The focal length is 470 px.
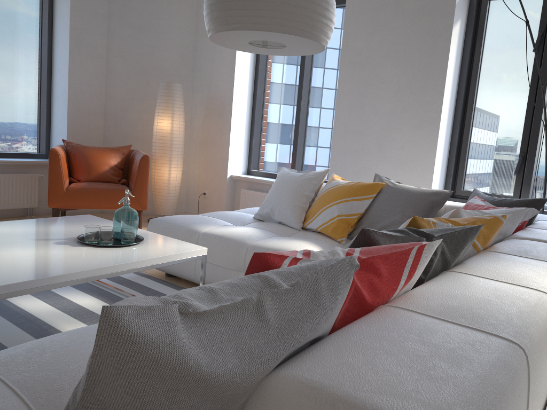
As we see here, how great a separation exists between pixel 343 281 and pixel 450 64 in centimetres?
357

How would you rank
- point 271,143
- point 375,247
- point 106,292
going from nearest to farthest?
1. point 375,247
2. point 106,292
3. point 271,143

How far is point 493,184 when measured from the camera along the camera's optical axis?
13.5ft

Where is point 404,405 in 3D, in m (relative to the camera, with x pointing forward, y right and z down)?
(0.58, 0.16, 0.24)

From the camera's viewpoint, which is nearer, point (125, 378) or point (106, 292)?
point (125, 378)

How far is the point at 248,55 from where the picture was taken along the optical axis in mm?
5313

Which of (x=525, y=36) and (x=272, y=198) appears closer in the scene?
(x=272, y=198)

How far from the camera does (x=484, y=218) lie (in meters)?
1.71

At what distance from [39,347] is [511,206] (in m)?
2.33

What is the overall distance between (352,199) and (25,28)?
4207 millimetres

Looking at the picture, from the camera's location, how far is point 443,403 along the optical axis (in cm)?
59

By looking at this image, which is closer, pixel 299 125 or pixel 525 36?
pixel 525 36

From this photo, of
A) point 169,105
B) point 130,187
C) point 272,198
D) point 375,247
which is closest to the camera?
point 375,247

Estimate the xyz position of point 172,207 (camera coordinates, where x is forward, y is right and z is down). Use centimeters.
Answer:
(531, -113, 3)

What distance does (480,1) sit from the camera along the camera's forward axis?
13.3 feet

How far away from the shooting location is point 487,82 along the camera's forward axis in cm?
409

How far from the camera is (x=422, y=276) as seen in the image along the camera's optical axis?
4.23 feet

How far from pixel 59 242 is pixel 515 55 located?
12.3 ft

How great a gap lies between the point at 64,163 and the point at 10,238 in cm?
218

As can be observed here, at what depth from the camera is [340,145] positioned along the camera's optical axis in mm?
4460

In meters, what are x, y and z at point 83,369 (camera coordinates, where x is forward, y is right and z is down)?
(1.17, -0.47, 0.41)

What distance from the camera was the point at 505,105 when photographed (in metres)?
4.02

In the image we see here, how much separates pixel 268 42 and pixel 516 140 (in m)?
2.59
